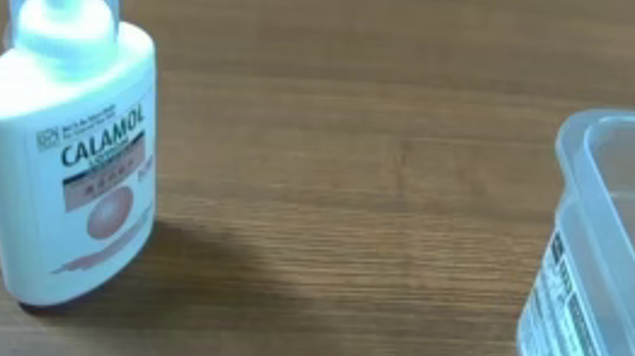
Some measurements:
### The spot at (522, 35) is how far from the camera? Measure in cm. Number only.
47.1

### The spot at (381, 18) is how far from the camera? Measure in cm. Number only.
46.5

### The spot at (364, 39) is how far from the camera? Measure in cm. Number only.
44.7

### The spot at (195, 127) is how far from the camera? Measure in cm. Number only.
37.5

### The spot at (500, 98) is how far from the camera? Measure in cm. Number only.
42.0

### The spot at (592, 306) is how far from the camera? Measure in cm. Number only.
20.8

